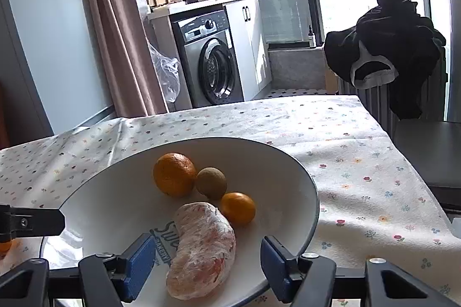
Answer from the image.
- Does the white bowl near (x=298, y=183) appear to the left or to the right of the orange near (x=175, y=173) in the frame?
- Right
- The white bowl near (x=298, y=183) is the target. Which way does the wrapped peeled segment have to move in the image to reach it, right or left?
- Right
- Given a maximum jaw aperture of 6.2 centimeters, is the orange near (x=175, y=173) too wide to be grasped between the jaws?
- No
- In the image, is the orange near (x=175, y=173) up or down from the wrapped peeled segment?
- Up
